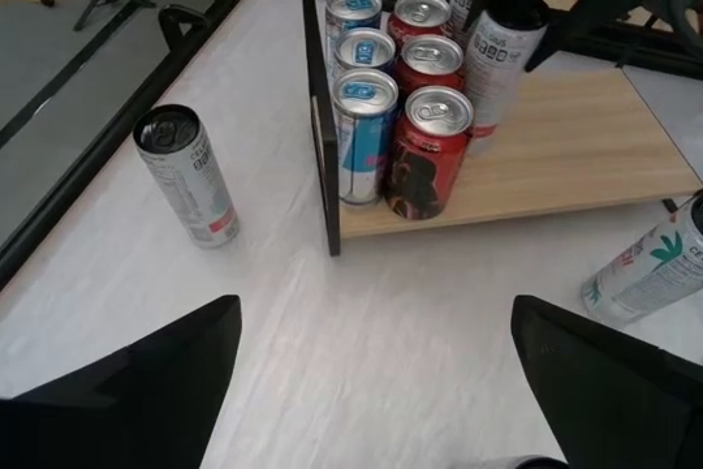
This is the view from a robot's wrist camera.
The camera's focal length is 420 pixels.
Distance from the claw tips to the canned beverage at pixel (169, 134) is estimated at 286mm.
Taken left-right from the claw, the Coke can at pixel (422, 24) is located 70mm right.
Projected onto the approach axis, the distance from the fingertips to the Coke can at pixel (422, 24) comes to 335mm.
